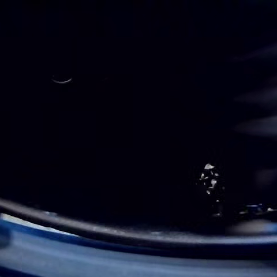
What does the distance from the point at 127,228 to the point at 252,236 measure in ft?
0.10

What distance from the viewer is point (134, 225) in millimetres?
50

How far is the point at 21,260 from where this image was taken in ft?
0.10

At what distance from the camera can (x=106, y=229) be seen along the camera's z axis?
0.05 metres

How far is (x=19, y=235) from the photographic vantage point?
0.04 metres

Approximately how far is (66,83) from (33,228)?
0.232 feet

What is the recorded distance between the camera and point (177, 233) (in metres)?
0.05

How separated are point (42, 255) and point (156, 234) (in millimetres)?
27

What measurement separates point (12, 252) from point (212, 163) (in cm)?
6.9

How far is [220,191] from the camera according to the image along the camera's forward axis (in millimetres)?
65

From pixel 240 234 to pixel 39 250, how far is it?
0.05 meters

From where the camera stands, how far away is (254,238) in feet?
0.13

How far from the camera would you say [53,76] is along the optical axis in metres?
0.09

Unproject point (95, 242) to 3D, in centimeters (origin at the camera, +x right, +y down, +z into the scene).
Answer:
(-1.1, 2.6, 4.3)

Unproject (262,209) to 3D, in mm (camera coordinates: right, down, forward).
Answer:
(40, 23, 56)

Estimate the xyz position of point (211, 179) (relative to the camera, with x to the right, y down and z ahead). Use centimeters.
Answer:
(2.9, 1.6, 6.9)
